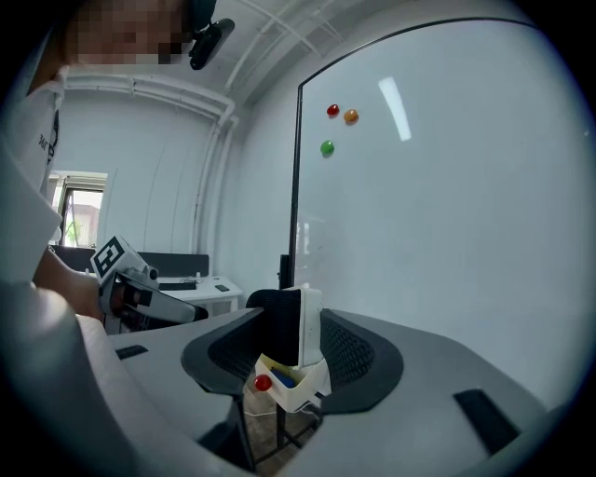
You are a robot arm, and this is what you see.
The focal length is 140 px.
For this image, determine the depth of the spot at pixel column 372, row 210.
Its depth is about 19.1 centimeters.
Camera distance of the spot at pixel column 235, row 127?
The camera is 151.8 centimeters from the spot at pixel column 235, row 127.
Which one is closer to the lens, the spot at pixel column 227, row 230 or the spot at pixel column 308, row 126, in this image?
Looks like the spot at pixel column 308, row 126.
